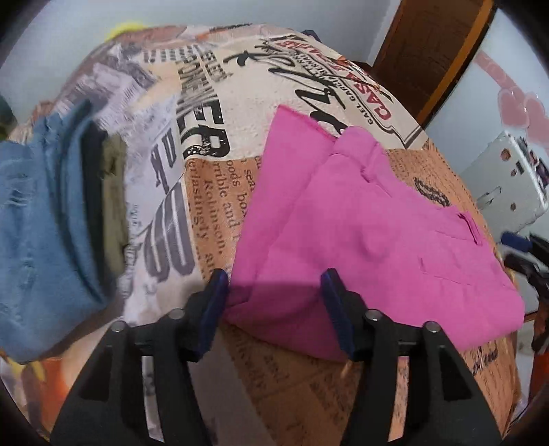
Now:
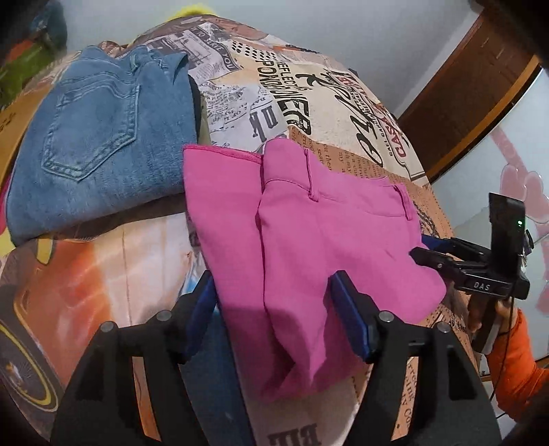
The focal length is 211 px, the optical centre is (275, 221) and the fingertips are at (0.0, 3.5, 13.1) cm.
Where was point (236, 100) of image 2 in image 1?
[148, 129]
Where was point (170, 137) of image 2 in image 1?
[55, 259]
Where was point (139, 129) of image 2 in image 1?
[36, 255]
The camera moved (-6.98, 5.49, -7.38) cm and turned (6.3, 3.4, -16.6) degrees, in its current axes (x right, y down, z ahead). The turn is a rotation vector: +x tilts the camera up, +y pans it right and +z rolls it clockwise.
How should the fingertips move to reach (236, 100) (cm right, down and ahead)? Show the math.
Match in image 1: (148, 129)
Lens distortion: too large to triangulate
Estimated depth ≈ 27.7 cm
Right of the camera ≈ -5.9 cm
Down from the camera ≈ -18.1 cm
Offset = (right, down, depth) − fingertips = (-5.9, -18.1, 27.7) − (0.0, 3.5, 13.1) = (-5.9, -21.6, 14.6) cm
Between the fingers? no
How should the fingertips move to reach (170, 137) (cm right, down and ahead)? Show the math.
Match in image 1: (55, 259)
Lens distortion: too large to triangulate
Estimated depth ≈ 14.3 cm
Right of the camera ≈ -8.4 cm
Down from the camera ≈ -6.7 cm
Offset = (right, down, depth) − fingertips = (-8.4, -6.7, 14.3) − (0.0, 3.5, 13.1) = (-8.4, -10.2, 1.2) cm
Between the fingers? no
